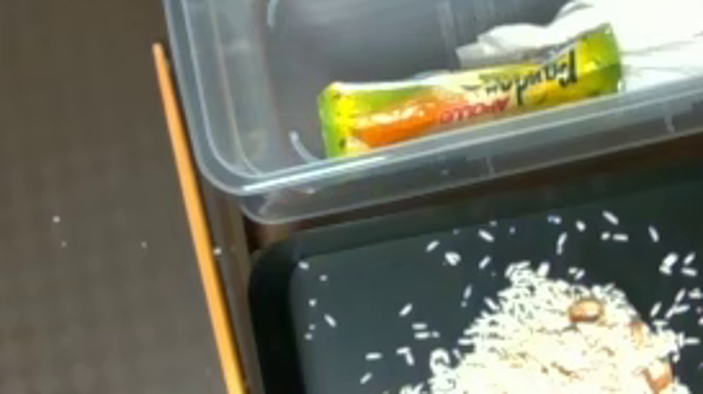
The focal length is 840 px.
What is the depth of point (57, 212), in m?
0.41
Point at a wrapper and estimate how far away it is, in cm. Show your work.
Pixel: (477, 104)
Endpoints: (322, 124), (619, 59)
Size in the image = √((619 - 322)² + (124 - 59)²) = 304 px
Physical size ≈ 13.2 cm
Distance from the camera = focal length × physical size / size in the image = 840 × 13.2 / 304 = 36.5 cm
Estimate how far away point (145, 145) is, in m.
0.41
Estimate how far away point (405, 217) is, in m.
0.39
